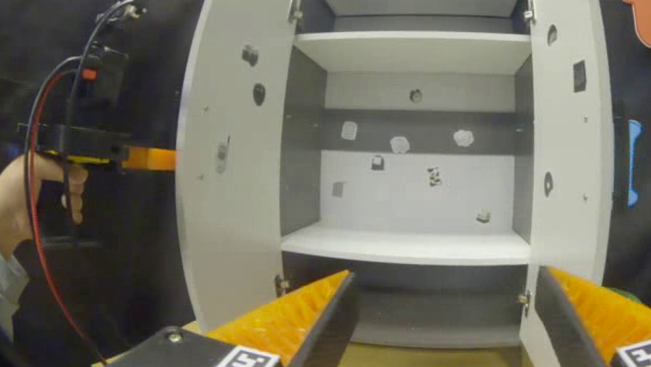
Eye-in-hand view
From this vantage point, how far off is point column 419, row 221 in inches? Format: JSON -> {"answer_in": 33.6}
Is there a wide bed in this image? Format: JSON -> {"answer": false}
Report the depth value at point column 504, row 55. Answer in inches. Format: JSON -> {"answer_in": 23.6}
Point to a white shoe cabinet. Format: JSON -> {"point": [411, 52]}
